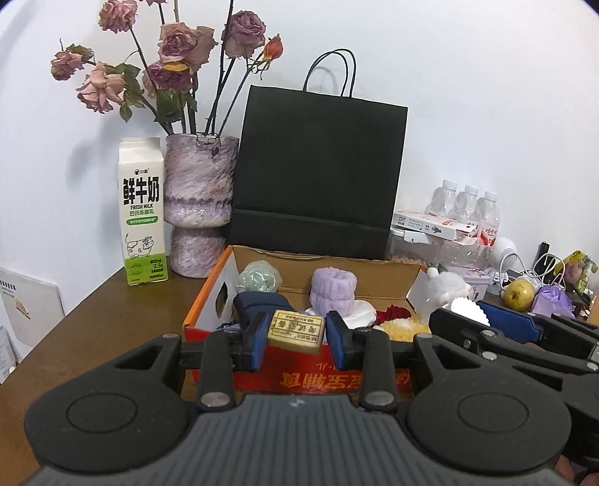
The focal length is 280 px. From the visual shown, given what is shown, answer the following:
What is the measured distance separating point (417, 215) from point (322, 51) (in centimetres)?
36.1

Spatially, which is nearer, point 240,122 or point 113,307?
point 113,307

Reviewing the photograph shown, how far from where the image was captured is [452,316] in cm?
14.3

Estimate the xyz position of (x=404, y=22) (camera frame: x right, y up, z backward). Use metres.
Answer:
(0.224, 0.476, -0.409)

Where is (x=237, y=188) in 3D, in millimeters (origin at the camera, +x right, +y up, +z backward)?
(-93, 94, -415)

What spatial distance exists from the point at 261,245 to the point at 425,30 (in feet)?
1.863

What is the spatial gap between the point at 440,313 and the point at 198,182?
0.363 m

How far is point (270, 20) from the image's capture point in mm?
410

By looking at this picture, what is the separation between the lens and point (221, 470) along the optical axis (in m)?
0.037

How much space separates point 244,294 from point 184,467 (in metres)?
0.321

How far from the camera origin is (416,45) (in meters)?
0.427

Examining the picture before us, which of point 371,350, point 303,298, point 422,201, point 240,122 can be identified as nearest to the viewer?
point 371,350

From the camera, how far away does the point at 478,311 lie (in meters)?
0.159

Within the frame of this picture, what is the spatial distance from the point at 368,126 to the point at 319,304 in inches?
10.66

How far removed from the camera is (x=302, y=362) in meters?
0.227

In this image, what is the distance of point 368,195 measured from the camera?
1.362 ft

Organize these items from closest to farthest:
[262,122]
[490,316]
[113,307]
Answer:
[490,316], [113,307], [262,122]

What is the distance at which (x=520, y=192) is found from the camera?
0.530 m

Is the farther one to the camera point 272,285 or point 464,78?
point 464,78

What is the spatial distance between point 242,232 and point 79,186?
448mm

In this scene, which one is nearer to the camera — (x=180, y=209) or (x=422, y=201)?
(x=180, y=209)

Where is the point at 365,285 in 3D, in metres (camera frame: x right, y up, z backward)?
(0.112, -0.059, -0.453)

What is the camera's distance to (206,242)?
443 millimetres
